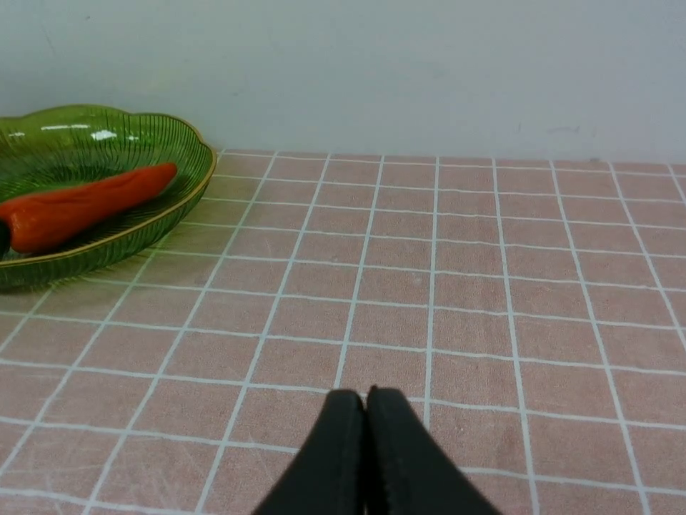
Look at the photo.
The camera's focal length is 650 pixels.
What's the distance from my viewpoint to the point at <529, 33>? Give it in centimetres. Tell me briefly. Maybe 48.8 centimeters.
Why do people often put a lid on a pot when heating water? A lid traps heat and steam, so the water boils faster.
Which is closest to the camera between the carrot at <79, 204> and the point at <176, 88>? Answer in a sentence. It looks like the carrot at <79, 204> is nearer.
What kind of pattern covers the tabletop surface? It has a grid of pale lines that divides the surface into squares.
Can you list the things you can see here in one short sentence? I can see a green dish holding a long orange-red object and part of a dark object, a tiled surface, a pale wall and dark gripper fingers.
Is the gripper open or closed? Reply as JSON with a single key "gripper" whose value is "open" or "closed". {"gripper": "closed"}
